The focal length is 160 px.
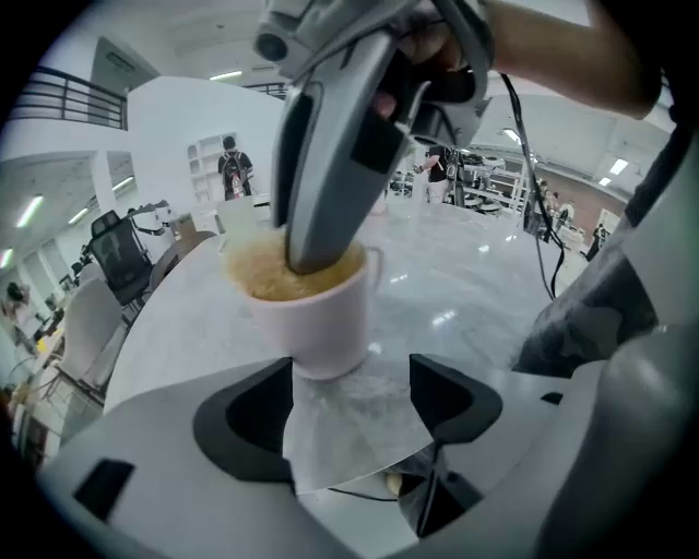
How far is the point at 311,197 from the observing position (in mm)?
69

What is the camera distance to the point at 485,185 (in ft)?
7.821

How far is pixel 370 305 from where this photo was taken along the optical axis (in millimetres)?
192

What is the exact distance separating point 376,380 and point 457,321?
114mm

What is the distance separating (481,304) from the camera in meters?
0.184

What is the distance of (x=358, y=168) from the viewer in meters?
0.063

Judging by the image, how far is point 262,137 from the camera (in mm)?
2125

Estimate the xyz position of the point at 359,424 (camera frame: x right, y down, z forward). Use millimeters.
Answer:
(6, 104, 94)

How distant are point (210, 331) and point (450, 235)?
51.3 cm

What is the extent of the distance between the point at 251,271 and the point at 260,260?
0.018 m

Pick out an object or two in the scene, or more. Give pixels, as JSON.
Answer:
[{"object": "cup", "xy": [314, 321]}]

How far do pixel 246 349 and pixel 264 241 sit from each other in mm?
117

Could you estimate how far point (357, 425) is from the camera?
0.093 metres

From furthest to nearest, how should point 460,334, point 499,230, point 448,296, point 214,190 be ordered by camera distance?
point 214,190 > point 499,230 > point 448,296 > point 460,334

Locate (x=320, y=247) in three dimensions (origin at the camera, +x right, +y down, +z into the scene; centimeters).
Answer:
(-1.7, -1.7, 8.8)

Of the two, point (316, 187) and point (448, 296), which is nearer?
point (316, 187)

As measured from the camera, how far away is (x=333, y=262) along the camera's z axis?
0.333 feet

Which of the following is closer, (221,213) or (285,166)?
(285,166)
